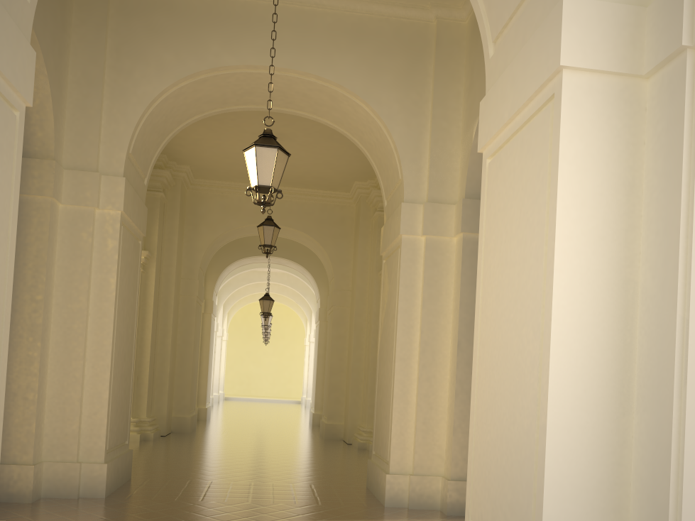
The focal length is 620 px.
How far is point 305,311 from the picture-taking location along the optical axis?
33964 mm

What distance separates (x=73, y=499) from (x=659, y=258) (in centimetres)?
678

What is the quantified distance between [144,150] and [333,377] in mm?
9098

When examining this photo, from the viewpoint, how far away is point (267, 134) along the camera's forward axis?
670cm

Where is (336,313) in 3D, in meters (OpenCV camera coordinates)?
(-0.28, 1.41, 16.66)

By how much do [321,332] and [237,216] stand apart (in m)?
5.89

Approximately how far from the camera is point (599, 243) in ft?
12.6

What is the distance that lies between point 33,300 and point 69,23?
3.43 meters

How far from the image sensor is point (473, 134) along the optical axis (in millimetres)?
8099

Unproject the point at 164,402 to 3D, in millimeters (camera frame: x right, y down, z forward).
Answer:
(-4447, 3422, 14708)

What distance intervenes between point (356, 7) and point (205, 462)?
299 inches

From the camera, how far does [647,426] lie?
353 cm

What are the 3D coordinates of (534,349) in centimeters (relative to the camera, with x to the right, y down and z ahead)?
(118, 56, 390)

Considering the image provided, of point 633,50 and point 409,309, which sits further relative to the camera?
point 409,309

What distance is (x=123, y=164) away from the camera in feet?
26.5

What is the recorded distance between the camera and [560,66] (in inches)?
157

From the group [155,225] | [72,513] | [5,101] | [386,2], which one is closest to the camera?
[5,101]

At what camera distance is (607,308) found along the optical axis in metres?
3.77

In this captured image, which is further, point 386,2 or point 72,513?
point 386,2

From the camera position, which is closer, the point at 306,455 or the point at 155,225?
the point at 306,455

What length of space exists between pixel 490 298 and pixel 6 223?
3617mm

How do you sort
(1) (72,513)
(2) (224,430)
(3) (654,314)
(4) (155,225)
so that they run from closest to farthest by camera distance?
(3) (654,314), (1) (72,513), (4) (155,225), (2) (224,430)

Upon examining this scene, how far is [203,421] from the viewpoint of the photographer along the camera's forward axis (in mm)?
19410
